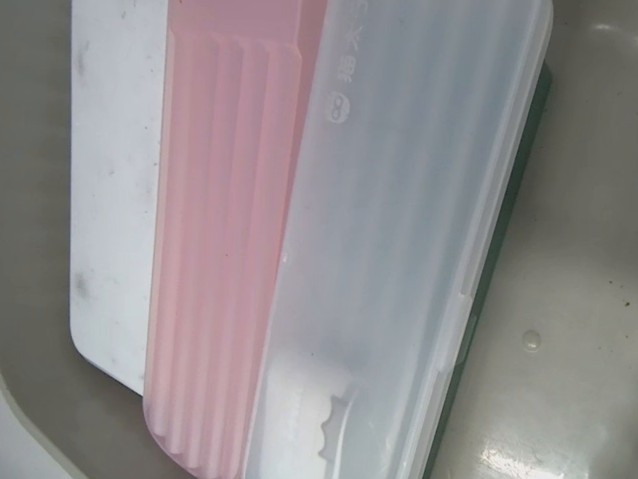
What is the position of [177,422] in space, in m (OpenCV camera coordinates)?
(-0.064, 0.082, 0.226)

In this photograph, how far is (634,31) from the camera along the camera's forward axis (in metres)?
0.134

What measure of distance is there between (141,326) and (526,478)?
0.645ft

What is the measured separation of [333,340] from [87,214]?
17.3 centimetres

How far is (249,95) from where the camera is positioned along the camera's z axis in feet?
0.620

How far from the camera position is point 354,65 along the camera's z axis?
0.154 m

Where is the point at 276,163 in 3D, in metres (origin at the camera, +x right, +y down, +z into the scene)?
(-0.014, -0.026, 0.183)

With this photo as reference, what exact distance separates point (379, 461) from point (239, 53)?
152 mm

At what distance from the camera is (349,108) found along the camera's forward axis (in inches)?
6.12

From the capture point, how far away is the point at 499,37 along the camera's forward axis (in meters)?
0.126

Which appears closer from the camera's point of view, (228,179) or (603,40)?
(603,40)

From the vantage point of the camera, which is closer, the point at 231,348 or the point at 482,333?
the point at 482,333

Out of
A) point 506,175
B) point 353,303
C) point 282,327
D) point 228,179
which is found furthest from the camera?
point 228,179

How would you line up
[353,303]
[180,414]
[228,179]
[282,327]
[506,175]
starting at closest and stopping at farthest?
[506,175]
[353,303]
[282,327]
[228,179]
[180,414]

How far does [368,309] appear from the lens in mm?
152

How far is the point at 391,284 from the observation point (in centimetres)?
14.7

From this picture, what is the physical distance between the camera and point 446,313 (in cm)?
13.8

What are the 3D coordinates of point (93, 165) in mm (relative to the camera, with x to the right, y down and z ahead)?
(-110, -33, 266)

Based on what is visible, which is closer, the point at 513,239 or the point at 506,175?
the point at 506,175

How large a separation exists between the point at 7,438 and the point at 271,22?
16.77 inches

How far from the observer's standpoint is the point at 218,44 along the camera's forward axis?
0.197 meters

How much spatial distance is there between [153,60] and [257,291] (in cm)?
11.3

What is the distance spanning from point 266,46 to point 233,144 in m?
0.037
